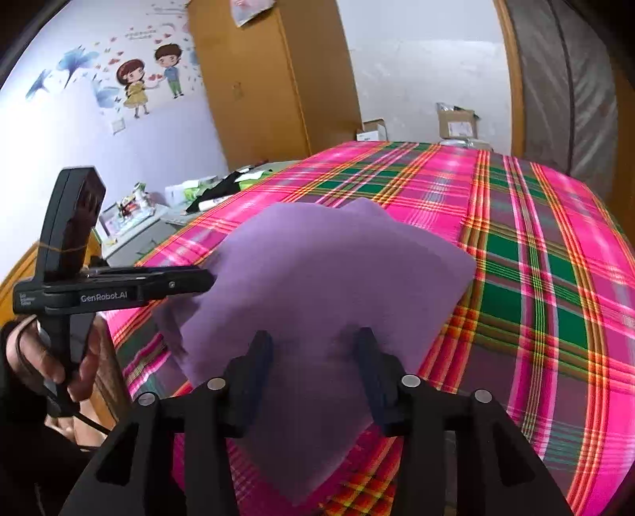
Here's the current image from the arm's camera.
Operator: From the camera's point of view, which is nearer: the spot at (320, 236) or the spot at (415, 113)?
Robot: The spot at (320, 236).
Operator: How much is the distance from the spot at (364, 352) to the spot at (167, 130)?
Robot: About 1724 mm.
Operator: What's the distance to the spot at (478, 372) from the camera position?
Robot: About 120 mm.
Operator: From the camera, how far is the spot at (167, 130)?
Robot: About 1164 mm.
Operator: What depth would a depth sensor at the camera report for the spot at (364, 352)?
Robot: About 99 mm.
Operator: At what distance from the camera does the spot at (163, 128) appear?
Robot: About 1136 mm.
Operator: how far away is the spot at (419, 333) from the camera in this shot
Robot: About 132 mm.
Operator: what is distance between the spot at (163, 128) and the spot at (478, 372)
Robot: About 1775 mm.
